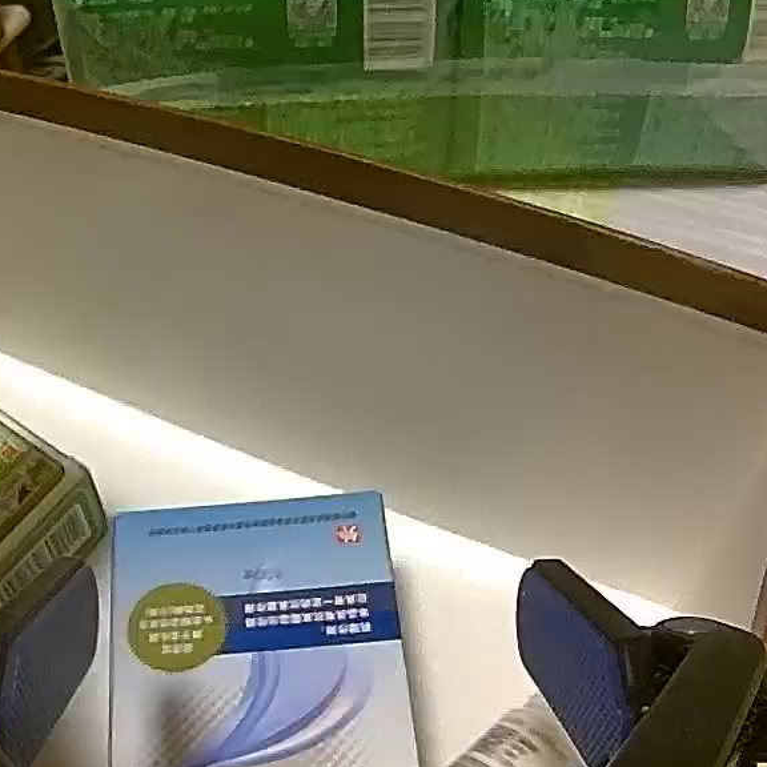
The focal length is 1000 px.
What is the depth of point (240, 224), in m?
0.220
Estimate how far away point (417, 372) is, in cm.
22.6
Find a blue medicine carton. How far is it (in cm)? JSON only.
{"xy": [265, 678], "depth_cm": 20.1}
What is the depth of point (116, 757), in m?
0.191
